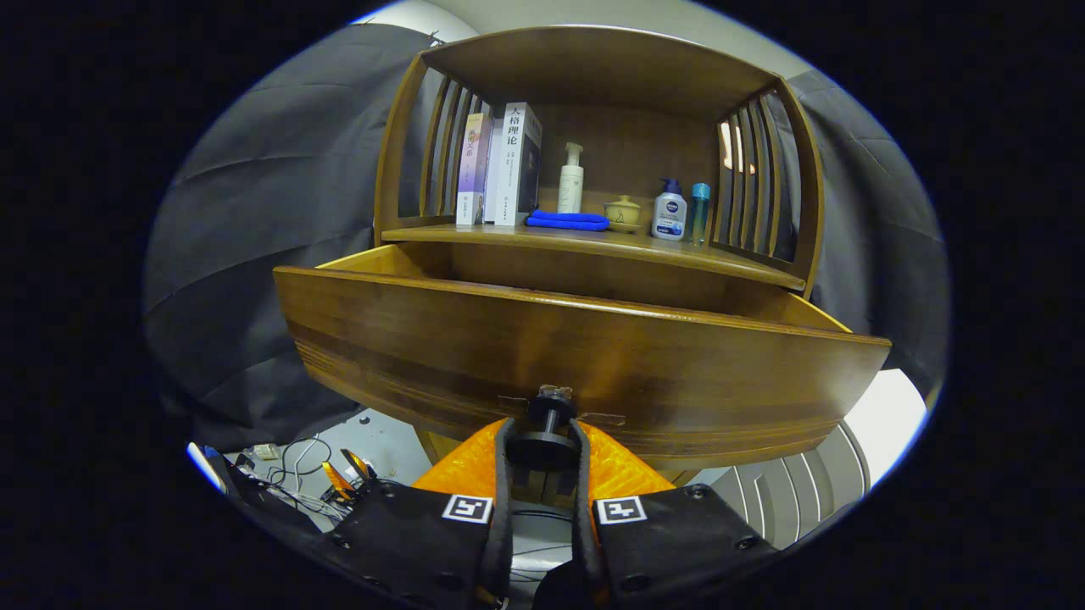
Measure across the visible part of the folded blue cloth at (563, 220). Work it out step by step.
Physical span: about 13.5 cm
Edge pixels: (526, 218), (609, 223)
Apparent span = sqrt((609 - 526)^2 + (223 - 218)^2) = 83 px
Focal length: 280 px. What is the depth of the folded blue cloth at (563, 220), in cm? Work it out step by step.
Depth = focal length * physical span / apparent span = 280 * 13.5 / 83 = 45.5 cm
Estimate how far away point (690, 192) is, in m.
0.49
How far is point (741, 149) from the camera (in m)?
0.33
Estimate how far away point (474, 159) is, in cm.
36.9
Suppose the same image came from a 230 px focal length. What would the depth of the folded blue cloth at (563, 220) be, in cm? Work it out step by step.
Depth = focal length * physical span / apparent span = 230 * 13.5 / 83 = 37.4 cm
